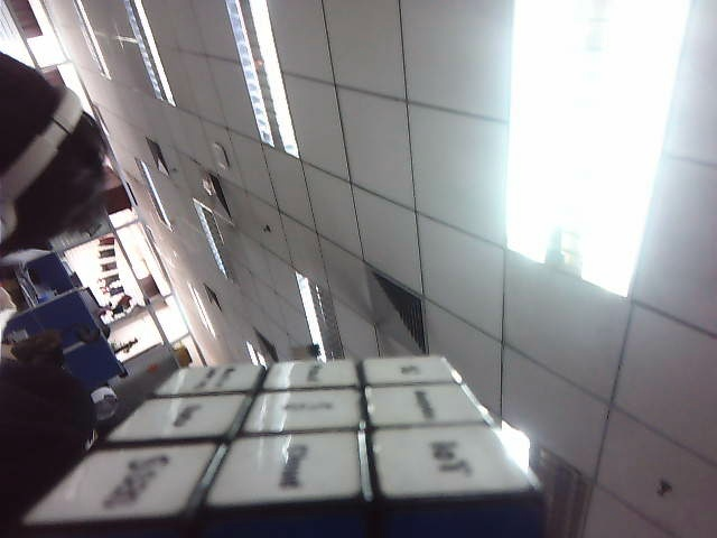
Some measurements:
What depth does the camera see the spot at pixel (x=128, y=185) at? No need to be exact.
~626 cm.
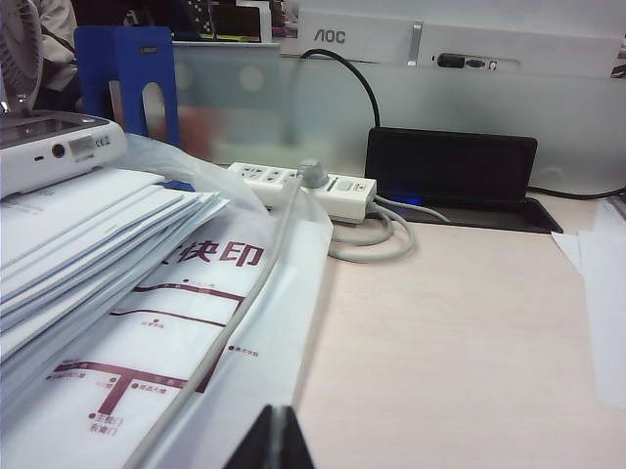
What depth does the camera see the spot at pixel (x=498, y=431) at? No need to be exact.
~29 cm.
